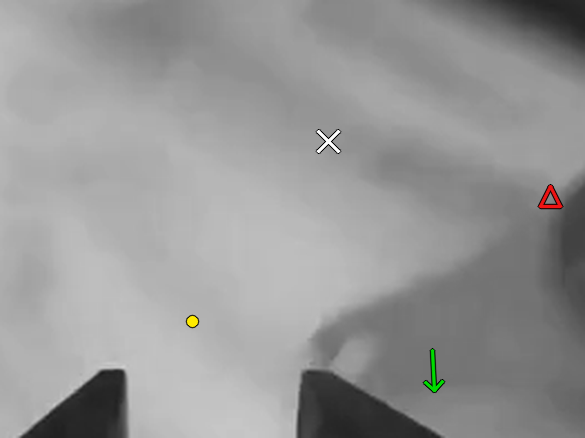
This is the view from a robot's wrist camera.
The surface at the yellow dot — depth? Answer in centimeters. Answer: Around 24.5 cm.
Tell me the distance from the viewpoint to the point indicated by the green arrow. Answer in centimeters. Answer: Around 19.5 cm.
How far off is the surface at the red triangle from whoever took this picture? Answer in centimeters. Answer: Around 27.5 cm.
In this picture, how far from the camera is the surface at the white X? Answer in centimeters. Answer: Around 28.7 cm.
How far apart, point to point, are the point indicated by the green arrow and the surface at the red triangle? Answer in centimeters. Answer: Around 10.9 cm.
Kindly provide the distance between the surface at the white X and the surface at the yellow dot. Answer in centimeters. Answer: Around 9.0 cm.
